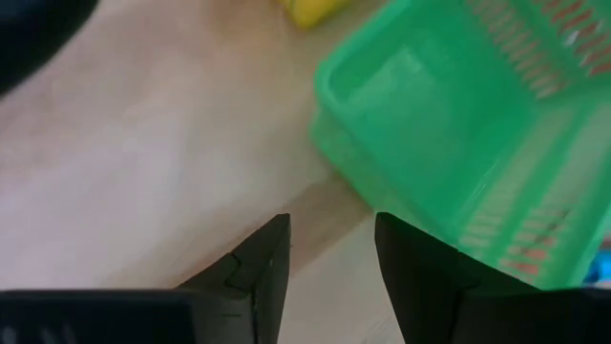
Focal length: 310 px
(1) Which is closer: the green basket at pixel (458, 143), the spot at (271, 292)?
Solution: the spot at (271, 292)
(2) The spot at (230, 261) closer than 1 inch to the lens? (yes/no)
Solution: no
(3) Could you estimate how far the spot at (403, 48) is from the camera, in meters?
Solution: 0.160 meters
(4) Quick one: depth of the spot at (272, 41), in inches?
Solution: 5.6 inches
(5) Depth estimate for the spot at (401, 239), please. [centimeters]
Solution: 8.5 centimeters
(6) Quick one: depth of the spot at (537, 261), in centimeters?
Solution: 10.6 centimeters
